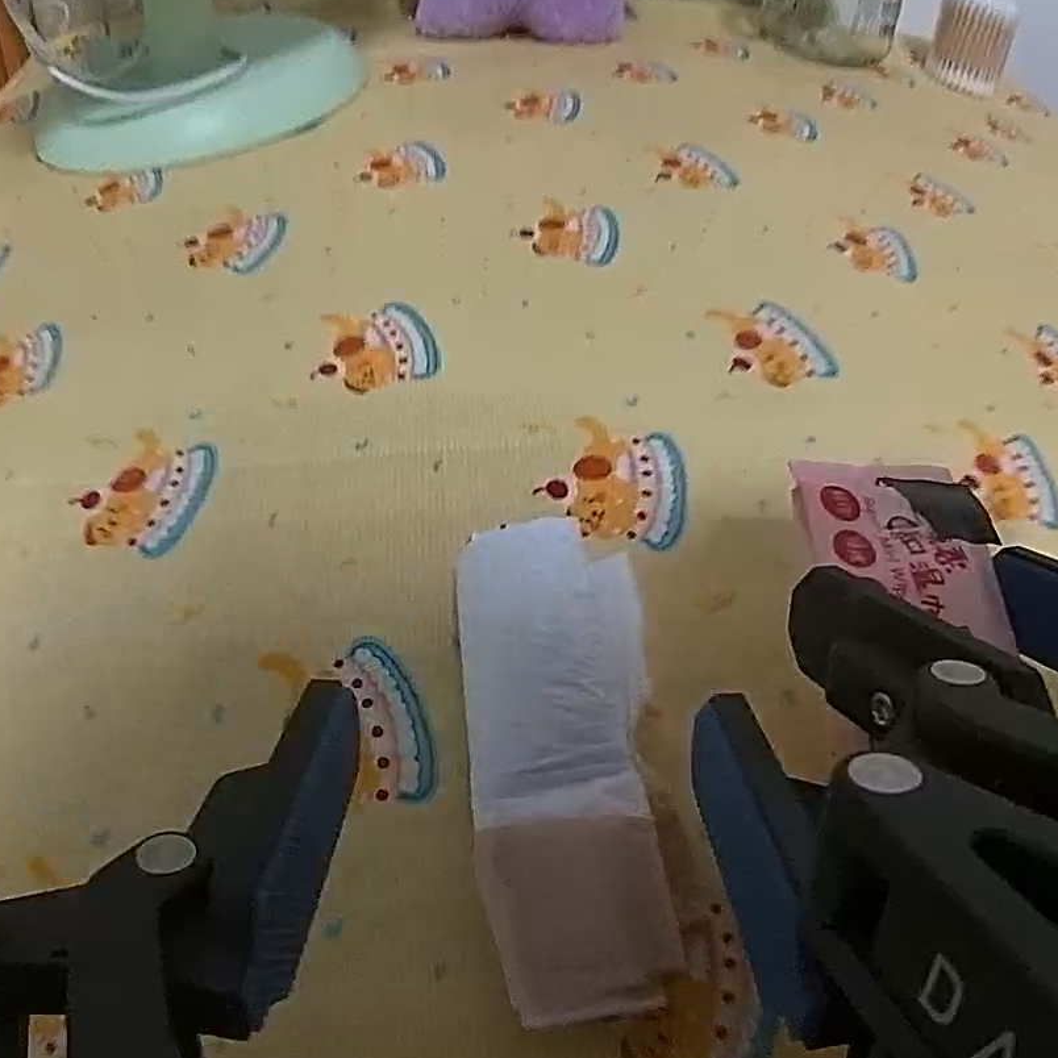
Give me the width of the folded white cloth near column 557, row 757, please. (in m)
About 0.031 m across.
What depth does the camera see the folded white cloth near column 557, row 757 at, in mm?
139 mm, roughly.
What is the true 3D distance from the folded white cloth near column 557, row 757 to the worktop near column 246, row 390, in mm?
Roughly 134 mm.
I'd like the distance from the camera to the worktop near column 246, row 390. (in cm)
21.4 cm or so.
